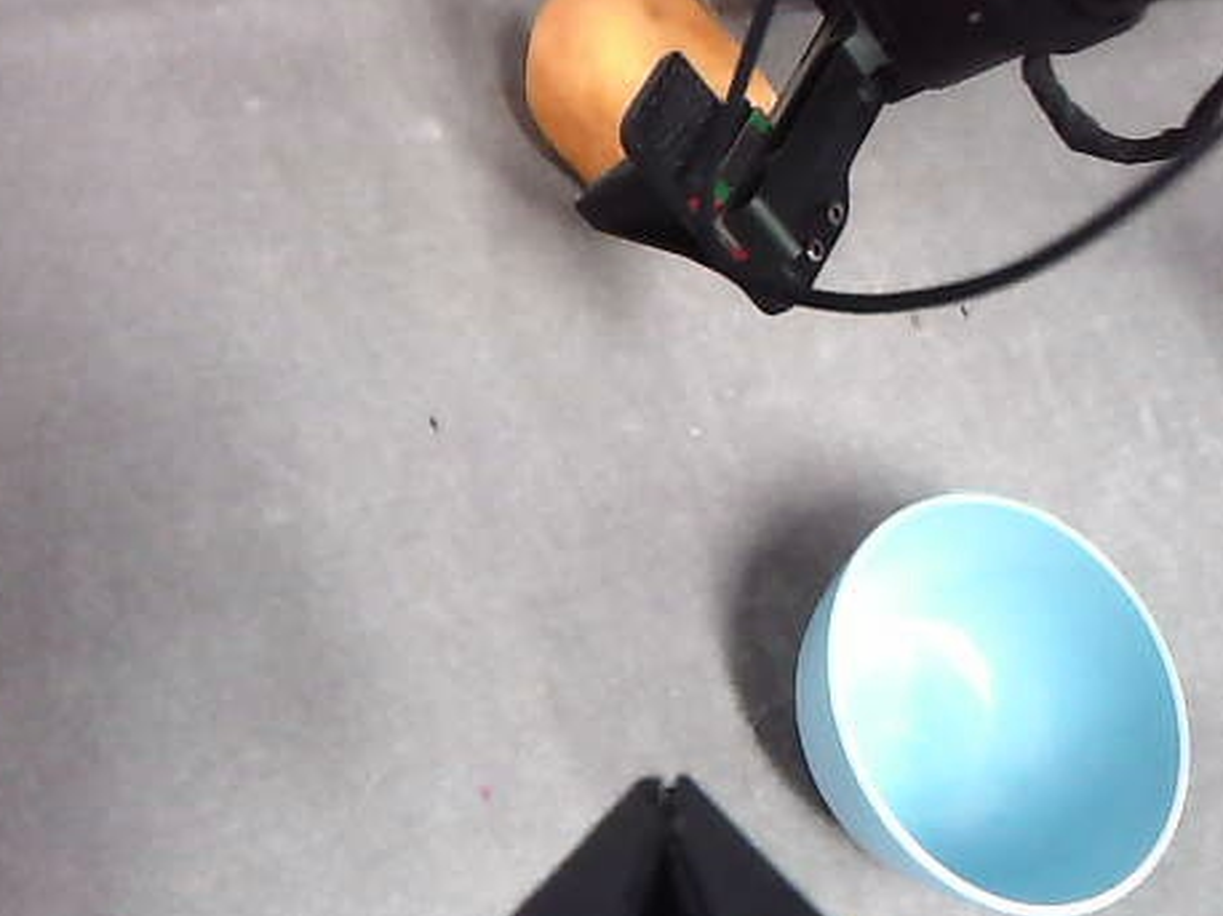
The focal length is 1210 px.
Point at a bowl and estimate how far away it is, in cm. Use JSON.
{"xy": [992, 693], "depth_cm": 39.4}
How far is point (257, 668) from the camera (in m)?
0.319
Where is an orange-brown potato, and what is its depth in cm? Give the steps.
Pixel: (610, 22)
Opposite edges: (532, 110), (696, 0)
Size in pixels = √((696 - 532)² + (110 - 0)²) = 197 px
Real size ≈ 6.3 cm
Depth = focal length · real size / size in pixels = 1210 · 6.3 / 197 = 38.7 cm
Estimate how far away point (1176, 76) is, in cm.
56.5
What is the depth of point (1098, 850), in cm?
34.6
